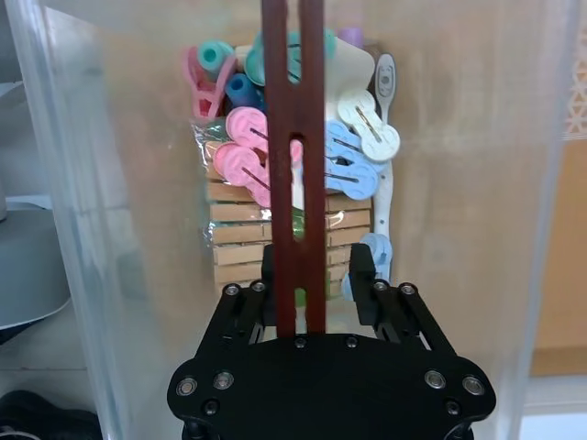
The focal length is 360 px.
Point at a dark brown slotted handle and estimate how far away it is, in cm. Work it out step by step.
Location: (294, 104)
Edges: (269, 168), (323, 168)
Span in the image = 323 − 269 = 54 px
Real span ≈ 1.8 cm
Depth = focal length × real span / span in the image = 360 × 1.8 / 54 = 12.0 cm
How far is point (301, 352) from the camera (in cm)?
12.0
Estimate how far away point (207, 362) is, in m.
0.117
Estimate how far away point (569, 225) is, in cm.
29.5
